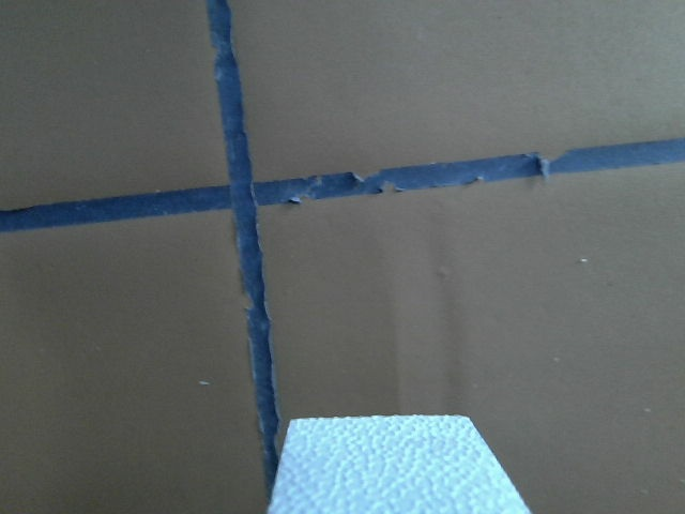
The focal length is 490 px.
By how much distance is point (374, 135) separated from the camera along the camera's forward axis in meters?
0.207

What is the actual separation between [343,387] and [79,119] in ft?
0.516

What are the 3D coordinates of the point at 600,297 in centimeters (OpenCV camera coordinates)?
(11.0, 1.8, 21.1)

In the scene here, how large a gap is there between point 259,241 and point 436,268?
0.247 ft

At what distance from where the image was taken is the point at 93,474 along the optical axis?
0.211 metres

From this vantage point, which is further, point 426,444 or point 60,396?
point 60,396

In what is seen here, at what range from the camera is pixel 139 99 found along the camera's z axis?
0.206 m

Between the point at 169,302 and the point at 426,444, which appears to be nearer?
the point at 426,444

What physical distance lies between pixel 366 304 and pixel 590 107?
0.412 feet

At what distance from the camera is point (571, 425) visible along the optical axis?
0.213 m

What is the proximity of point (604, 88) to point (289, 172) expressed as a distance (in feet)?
0.450

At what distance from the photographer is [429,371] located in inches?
8.30

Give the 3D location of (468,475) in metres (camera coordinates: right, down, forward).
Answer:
(0.025, 0.045, 0.101)

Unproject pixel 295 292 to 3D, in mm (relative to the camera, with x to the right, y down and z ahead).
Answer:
(-20, 16, 209)

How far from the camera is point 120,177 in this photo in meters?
0.207

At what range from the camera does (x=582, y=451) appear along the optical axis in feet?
0.699

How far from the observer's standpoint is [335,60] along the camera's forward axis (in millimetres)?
206

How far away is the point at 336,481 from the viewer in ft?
0.329

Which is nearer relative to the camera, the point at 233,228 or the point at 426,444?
the point at 426,444

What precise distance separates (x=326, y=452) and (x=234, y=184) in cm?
12.9

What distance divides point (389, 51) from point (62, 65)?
13.6cm
